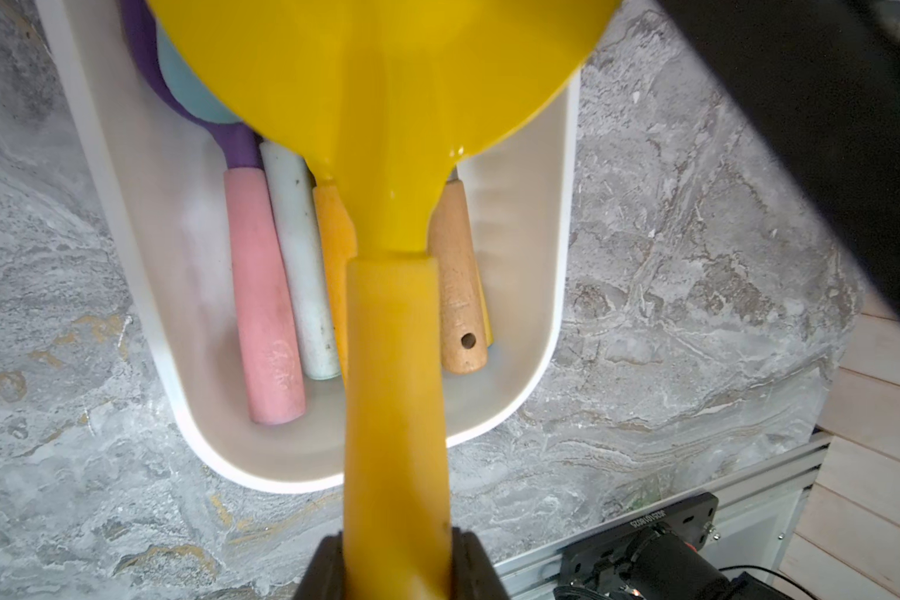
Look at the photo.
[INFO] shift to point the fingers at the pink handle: Left by 0.055 metres / up by 0.018 metres
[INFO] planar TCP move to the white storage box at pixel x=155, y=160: Left by 0.094 metres / up by 0.073 metres
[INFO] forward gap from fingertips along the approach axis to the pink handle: 0.085 metres
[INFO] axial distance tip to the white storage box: 0.101 metres
